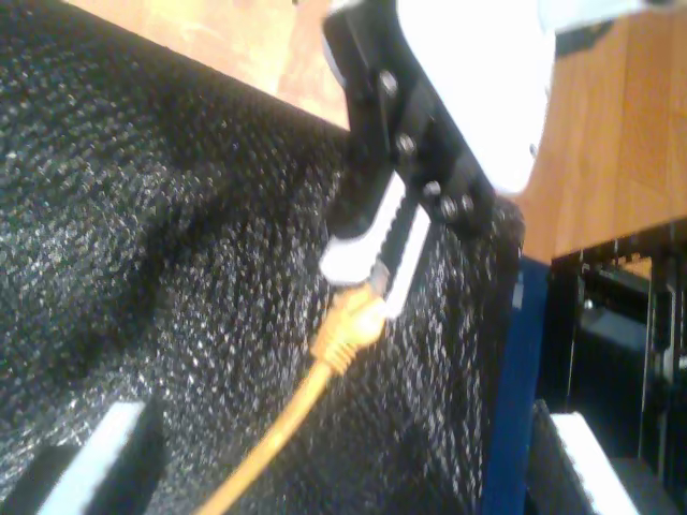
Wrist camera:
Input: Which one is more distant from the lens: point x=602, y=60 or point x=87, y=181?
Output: point x=602, y=60
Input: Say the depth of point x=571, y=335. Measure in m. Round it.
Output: 0.64m
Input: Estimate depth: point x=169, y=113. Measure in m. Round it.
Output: 0.49m
